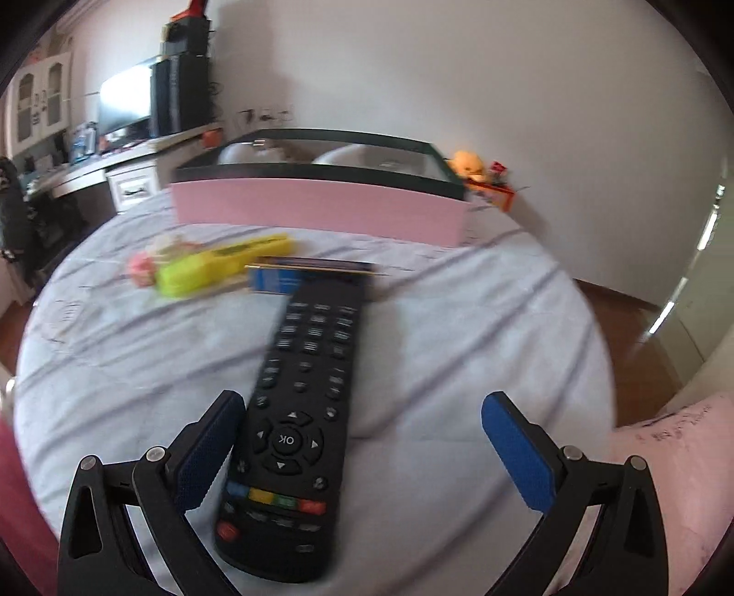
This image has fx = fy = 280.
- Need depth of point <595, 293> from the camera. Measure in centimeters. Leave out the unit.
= 160
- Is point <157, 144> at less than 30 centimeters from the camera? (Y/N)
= N
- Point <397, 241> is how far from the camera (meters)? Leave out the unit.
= 0.23
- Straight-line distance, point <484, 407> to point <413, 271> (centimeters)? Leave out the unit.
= 12
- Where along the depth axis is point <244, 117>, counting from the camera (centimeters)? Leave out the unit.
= 104
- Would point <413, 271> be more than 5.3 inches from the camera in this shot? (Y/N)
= Y
